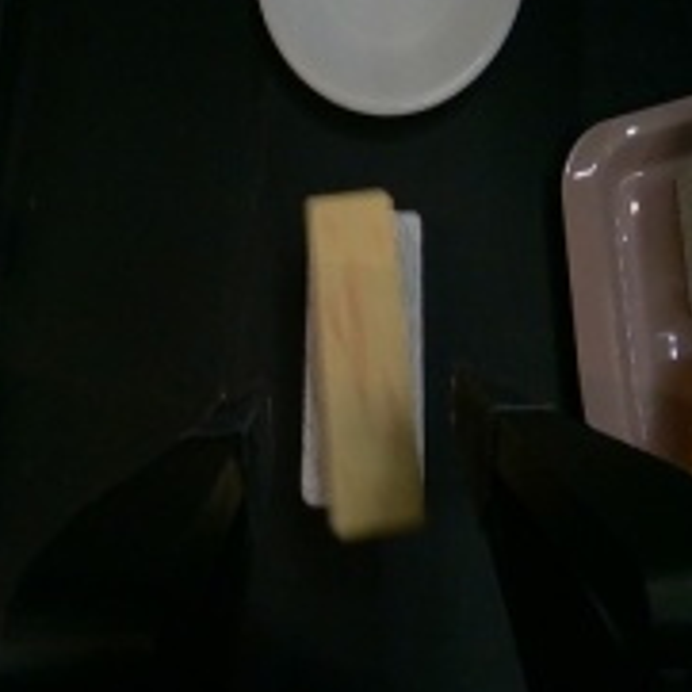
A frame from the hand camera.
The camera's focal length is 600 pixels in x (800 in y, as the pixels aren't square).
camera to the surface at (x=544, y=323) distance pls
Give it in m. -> Maybe 0.24 meters.
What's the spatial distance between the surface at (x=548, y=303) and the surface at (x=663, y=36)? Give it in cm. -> Approximately 10 centimeters.
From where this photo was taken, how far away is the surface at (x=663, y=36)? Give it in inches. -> About 10 inches from the camera.
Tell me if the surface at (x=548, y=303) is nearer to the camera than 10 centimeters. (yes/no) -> no
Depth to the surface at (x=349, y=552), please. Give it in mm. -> Looks like 239 millimeters.
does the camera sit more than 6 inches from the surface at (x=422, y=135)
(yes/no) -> yes
